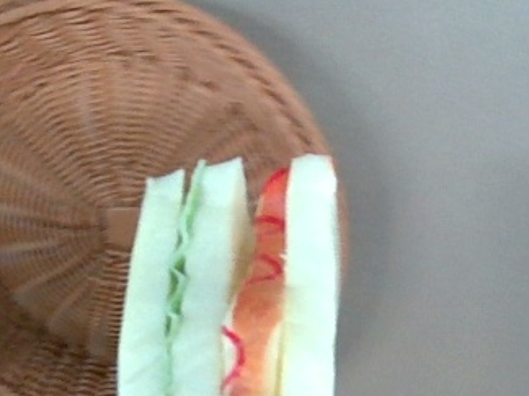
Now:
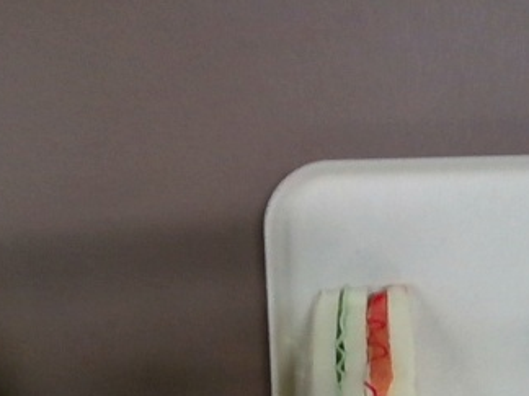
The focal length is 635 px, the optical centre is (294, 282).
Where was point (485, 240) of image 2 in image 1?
out of view
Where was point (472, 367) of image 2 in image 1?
out of view
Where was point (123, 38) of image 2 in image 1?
out of view
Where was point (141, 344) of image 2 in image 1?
out of view
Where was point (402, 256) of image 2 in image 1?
out of view
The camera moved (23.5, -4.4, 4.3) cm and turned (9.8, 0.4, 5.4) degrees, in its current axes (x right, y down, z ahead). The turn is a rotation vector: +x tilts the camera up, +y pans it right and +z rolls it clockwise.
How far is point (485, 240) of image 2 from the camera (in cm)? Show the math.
Same point in image 1: out of view, so can't triangulate
Estimated depth ≈ 32.8 cm
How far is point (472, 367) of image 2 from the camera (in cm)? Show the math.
Same point in image 1: out of view, so can't triangulate
Estimated depth ≈ 34.5 cm
